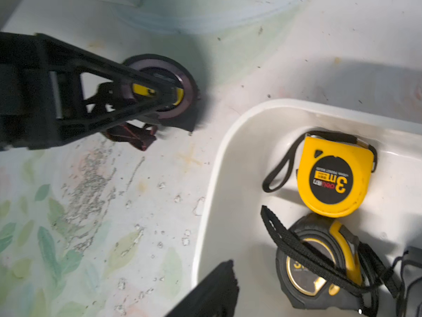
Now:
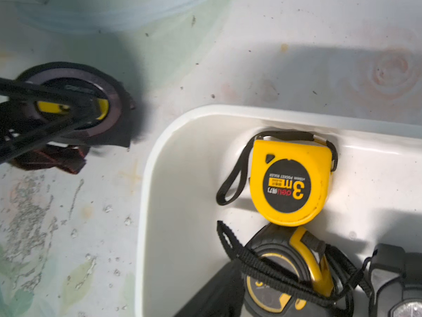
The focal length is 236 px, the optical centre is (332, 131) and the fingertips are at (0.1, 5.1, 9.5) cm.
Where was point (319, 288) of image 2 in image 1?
[352, 277]
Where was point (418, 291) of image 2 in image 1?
out of view
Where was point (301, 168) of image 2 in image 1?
[346, 165]
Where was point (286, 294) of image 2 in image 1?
[322, 278]
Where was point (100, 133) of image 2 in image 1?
[172, 117]
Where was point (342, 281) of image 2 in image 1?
[369, 278]
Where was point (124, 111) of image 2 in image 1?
[193, 101]
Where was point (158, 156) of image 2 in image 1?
[231, 138]
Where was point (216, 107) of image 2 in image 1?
[288, 101]
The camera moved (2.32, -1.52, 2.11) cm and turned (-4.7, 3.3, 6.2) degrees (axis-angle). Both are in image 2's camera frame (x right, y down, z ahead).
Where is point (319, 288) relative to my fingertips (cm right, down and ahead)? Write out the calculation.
Match in image 1: (352, 277)
Lens distortion: small
With the camera's turn undone = (352, 277) rotated by (4.7, -3.3, -6.2) degrees = (352, 249)
Shift in y = 249 - 288 = -39 px
Pixels from centre = 249 - 131 = 118 px
Depth = (focal length × move down - pixels from centre × move ahead) / shift = (236 × (-1.52) - 118 × 2.11) / (-39) = (-358.72 - 248.98) / (-39) = -607.7 / (-39) = 15.6 cm
Right of the camera ≈ -0.9 cm
Down from the camera ≈ 9.7 cm
Offset = (right, down, depth) - fingertips = (-0.9, 9.7, 15.6) - (0.1, 5.1, 9.5) = (-1.0, 4.6, 6.1) cm
Between the fingers? no
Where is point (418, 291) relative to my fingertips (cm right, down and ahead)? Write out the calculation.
Match in image 1: out of view, so can't triangulate
Depth by eye ≈ 13.9 cm
Right of the camera ≈ 5.1 cm
Down from the camera ≈ 8.7 cm
Offset = (right, down, depth) - fingertips = (5.1, 8.7, 13.9) - (0.1, 5.1, 9.5) = (5.0, 3.6, 4.4) cm
Between the fingers? no
